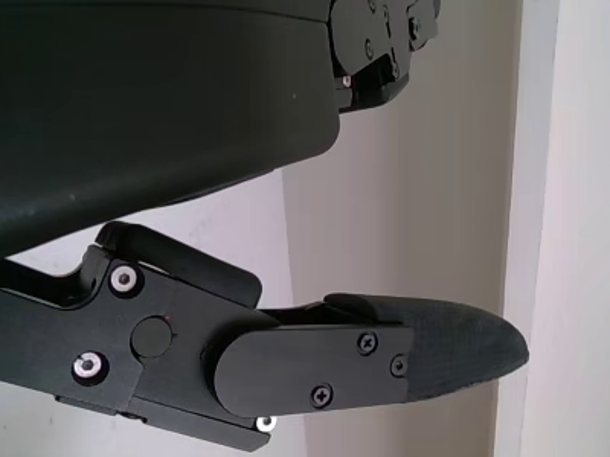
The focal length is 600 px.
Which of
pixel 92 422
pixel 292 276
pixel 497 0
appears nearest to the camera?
pixel 92 422

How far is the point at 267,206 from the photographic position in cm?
56.3

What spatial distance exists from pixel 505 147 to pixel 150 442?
0.351 metres

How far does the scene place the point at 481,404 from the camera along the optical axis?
574 mm

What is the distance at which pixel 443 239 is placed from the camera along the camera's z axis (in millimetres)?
533

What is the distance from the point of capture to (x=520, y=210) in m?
0.468

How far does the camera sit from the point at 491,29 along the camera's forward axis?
47.0 centimetres

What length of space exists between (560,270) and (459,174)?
0.380 feet

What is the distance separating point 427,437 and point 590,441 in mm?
154

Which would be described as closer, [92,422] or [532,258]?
[92,422]

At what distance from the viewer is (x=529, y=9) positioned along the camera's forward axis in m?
0.425

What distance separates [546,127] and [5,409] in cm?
39.4

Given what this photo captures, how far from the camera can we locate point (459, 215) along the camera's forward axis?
521mm

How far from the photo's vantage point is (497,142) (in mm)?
492

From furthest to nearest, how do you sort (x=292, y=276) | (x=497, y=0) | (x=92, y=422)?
(x=292, y=276) > (x=497, y=0) > (x=92, y=422)

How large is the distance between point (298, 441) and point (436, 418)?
0.163m

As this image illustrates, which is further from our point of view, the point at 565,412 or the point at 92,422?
the point at 565,412

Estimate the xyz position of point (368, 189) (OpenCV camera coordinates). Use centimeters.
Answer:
(5.6, -3.4, 54.3)

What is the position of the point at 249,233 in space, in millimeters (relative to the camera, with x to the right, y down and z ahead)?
(-48, 5, 518)

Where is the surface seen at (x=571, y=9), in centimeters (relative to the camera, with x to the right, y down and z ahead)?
(19.0, -15.6, 44.5)

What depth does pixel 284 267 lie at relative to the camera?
0.592 m

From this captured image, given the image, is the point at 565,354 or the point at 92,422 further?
the point at 565,354

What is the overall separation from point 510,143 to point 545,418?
0.853 feet
